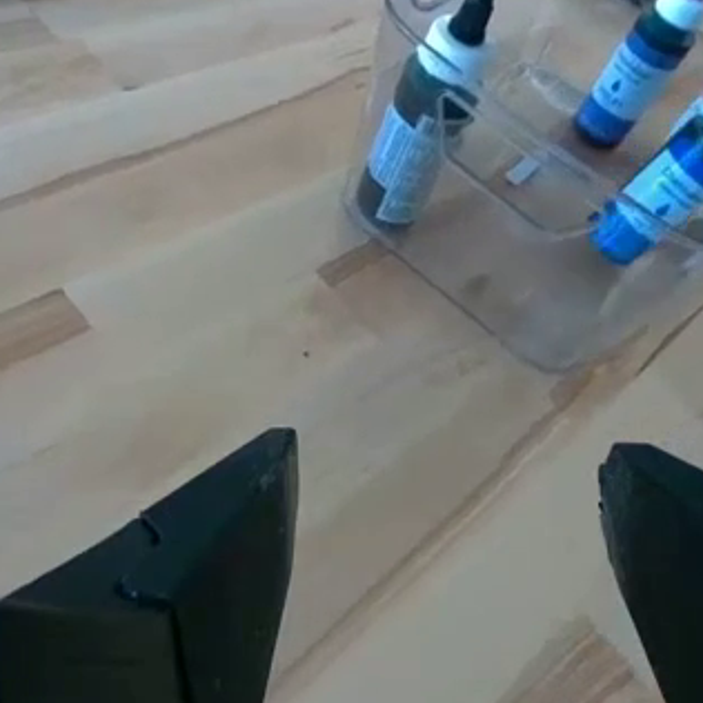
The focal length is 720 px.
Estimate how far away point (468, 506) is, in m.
0.287
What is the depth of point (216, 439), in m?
0.268
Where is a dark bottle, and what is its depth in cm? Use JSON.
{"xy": [412, 110], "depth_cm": 29.9}
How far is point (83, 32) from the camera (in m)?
0.361
